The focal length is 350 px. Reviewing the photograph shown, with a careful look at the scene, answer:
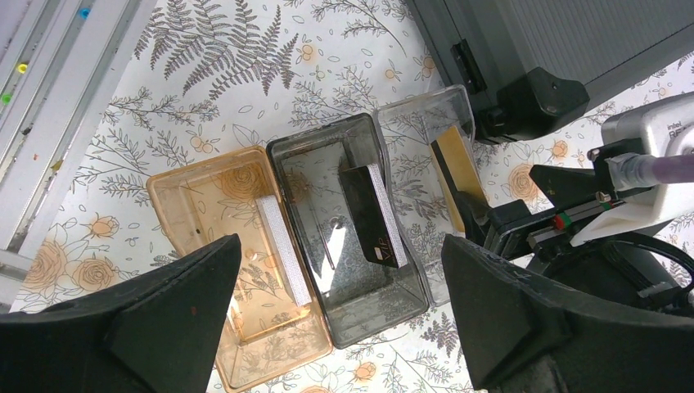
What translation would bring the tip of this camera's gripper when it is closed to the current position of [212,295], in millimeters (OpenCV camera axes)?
(-43, 13, -33)

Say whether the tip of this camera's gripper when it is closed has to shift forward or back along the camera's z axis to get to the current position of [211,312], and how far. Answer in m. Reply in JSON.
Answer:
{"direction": "back", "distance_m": 0.033}

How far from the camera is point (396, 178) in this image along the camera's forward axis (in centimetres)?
33.3

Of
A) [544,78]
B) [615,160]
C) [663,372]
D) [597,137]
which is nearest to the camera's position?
[663,372]

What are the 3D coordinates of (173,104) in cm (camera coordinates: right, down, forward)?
(-14.5, -7.9, 28.8)

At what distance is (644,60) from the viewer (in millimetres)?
261

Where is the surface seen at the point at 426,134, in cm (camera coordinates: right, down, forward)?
(7.5, -6.3, 33.8)

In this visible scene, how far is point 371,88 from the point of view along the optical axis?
32.4cm

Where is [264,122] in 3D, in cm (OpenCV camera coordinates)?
(-7.3, -6.7, 30.5)

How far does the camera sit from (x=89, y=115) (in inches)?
10.92

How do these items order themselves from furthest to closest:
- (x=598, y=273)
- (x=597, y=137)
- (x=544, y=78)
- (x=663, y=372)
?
(x=597, y=137) → (x=544, y=78) → (x=598, y=273) → (x=663, y=372)

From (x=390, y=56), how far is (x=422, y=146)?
0.089m

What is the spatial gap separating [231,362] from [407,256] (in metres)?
0.162

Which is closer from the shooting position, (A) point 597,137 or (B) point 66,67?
(B) point 66,67

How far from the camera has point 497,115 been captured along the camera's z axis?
271 millimetres

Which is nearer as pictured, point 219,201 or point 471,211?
point 471,211

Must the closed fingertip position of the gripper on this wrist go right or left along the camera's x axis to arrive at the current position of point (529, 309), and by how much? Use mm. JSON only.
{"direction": "right", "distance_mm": 44}

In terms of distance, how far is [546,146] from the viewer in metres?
0.370

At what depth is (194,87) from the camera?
29.1 cm

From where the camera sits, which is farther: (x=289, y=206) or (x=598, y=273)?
(x=289, y=206)

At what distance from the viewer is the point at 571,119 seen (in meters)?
0.261

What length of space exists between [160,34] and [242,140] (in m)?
0.106

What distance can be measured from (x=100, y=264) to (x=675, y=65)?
62.7 centimetres

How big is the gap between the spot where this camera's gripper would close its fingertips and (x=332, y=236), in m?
0.174

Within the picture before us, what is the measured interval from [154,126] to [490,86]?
10.68 inches

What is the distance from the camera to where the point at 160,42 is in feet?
0.931

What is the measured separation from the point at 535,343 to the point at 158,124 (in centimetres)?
30.2
